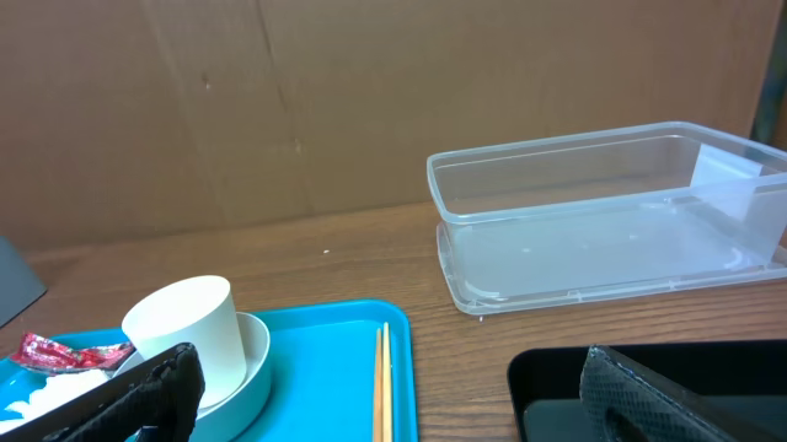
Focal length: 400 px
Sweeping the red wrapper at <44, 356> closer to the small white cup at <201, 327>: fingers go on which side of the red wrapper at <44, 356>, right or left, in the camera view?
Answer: Left
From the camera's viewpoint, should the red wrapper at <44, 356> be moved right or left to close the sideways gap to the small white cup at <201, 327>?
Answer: Right
